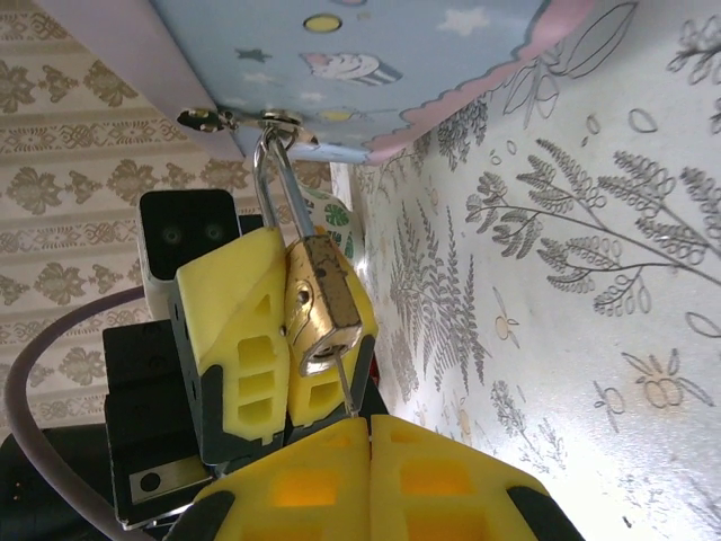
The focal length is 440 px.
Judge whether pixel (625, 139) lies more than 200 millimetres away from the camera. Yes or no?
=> no
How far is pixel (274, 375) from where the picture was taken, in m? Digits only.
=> 0.126
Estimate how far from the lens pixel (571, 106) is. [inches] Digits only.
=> 3.8
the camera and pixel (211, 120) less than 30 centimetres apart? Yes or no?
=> yes
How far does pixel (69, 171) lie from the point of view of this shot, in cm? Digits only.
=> 63.6
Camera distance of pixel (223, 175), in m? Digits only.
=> 0.672
